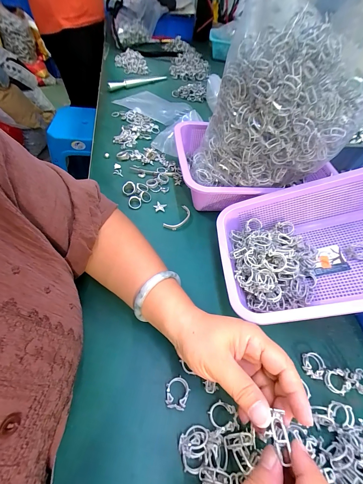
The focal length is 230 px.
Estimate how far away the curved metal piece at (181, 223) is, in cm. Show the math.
Edges: (165, 228), (187, 207)
True span ≈ 5.7 cm
Span in pixels = √((187 − 165)² + (228 − 207)²) = 30 px
Distance from the camera = focal length × true span / span in pixels = 230 × 5.7 / 30 = 43.7 cm
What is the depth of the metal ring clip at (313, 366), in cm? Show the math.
Edges: (313, 352), (313, 379)
True span ≈ 3.5 cm
Span in pixels = 379 − 352 = 27 px
Distance from the camera = focal length × true span / span in pixels = 230 × 3.5 / 27 = 29.8 cm
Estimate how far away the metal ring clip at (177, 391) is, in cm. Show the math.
Edges: (179, 375), (179, 411)
True span ≈ 4.0 cm
Span in pixels = 411 − 375 = 36 px
Distance from the camera = focal length × true span / span in pixels = 230 × 4.0 / 36 = 25.6 cm
